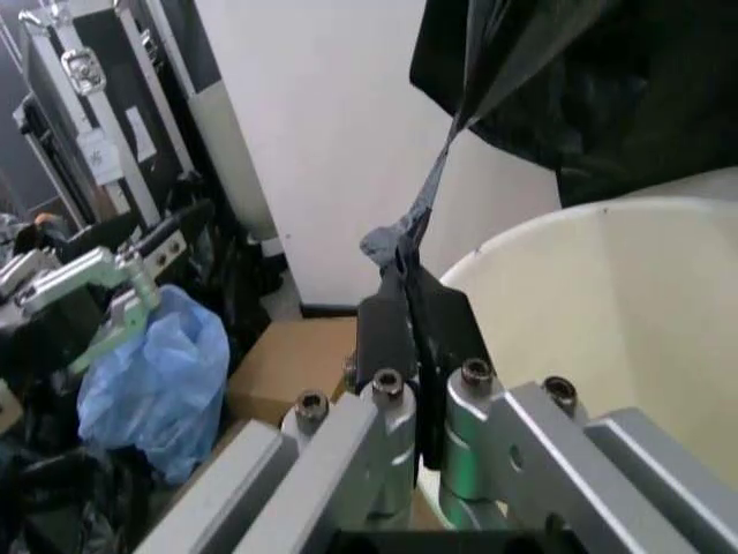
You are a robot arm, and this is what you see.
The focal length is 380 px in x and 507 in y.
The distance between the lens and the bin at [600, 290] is three hundred twenty-one millimetres.
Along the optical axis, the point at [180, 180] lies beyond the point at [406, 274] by nine hundred twenty millimetres.
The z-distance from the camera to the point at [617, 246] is three hundred five millimetres.
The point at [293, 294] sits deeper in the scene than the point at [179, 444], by four hundred eleven millimetres.
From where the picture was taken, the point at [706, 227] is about two hundred fifty-eight millimetres away.
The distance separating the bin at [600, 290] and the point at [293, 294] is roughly eight hundred ninety-six millimetres.
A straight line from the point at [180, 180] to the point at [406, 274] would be one thousand seventy-eight millimetres long.
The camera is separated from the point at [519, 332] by three hundred forty millimetres.
